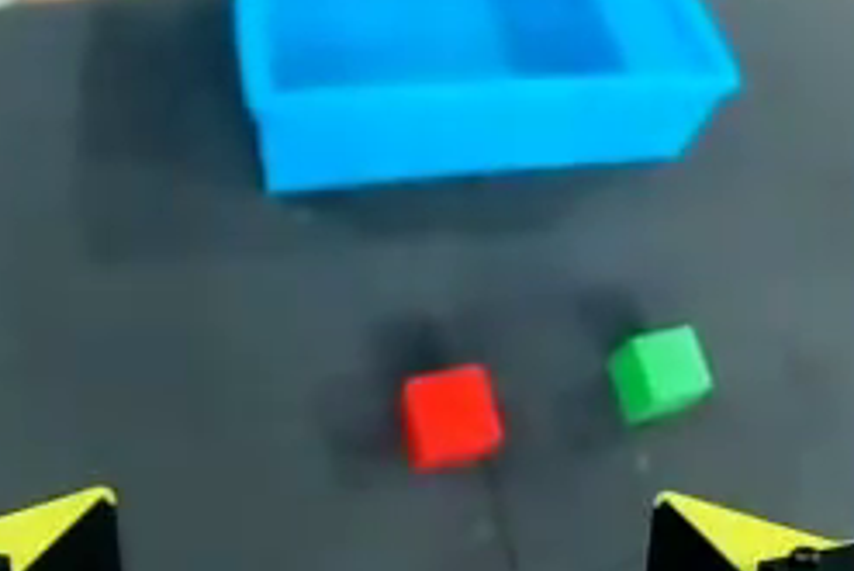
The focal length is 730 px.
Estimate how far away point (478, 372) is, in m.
0.275
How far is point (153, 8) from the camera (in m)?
0.388
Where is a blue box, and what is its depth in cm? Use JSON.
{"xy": [440, 19], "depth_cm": 40.2}
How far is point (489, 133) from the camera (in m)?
0.324
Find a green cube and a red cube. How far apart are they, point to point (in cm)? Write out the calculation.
Green cube: at (655, 372), depth ≈ 28.4 cm
Red cube: at (458, 427), depth ≈ 26.4 cm
Gap across the image ≈ 8.6 cm
Depth gap = 28.4 − 26.4 = 2.0 cm
Straight-line distance = √(gap across the image² + depth gap²) = √(8.6² + 2.0²) = 8.8 cm
